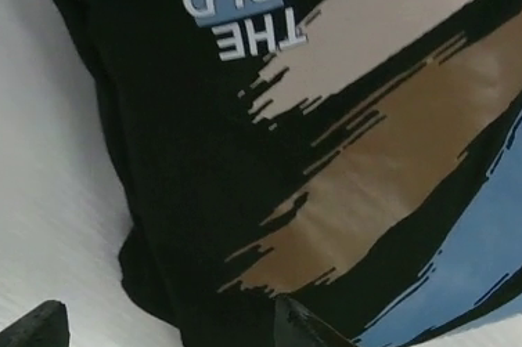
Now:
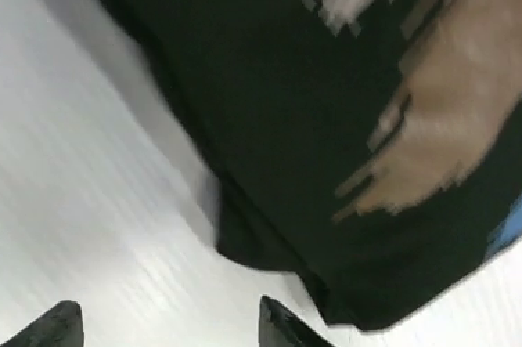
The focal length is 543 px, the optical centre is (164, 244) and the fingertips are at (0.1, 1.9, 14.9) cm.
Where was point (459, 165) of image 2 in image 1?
[332, 268]
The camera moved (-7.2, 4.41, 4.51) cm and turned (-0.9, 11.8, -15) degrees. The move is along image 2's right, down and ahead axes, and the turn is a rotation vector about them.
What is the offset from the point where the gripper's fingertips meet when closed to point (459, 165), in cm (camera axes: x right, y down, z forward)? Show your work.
Match in image 1: (332, 268)
Lens distortion: small
Without the rotation = (332, 268) rotated by (0.9, -11.8, 15) degrees = (206, 285)
Disparity in x = 206 - 459 = -253 px
Pixels from centre = 206 - 164 = 42 px
Depth = (focal length * move right - pixels from centre * move ahead) / disparity = (543 * (-7.2) - 42 * 4.51) / (-253) = (-3909.6 - 189.42) / (-253) = -4099.02 / (-253) = 16.2 cm
Right of the camera = (x - centre x) * depth / focal length = (459 - 164) * 16.2 / 543 = 8.8 cm
Down from the camera = (y - centre y) * depth / focal length = (165 - 244) * 16.2 / 543 = -2.4 cm
From the fingertips = (right, down, depth) - fingertips = (8.8, -2.4, 16.2) - (0.1, 1.9, 14.9) = (8.7, -4.3, 1.3) cm
Between the fingers? no
